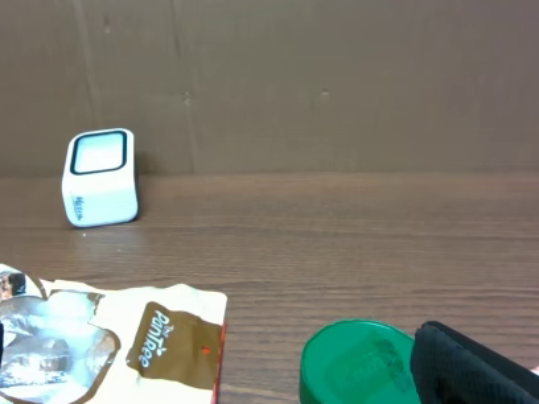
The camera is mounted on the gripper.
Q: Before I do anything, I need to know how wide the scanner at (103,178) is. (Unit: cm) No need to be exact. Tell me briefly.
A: Edge to edge, the scanner at (103,178) spans 9 centimeters.
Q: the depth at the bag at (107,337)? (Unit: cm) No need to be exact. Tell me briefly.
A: The z-distance from the camera to the bag at (107,337) is 33 centimeters.
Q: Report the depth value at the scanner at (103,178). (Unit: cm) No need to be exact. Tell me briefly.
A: Relative to the camera, the scanner at (103,178) sits at a depth of 52 centimeters.
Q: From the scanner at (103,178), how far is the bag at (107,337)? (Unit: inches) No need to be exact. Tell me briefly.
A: The scanner at (103,178) and the bag at (107,337) are 9 inches apart.
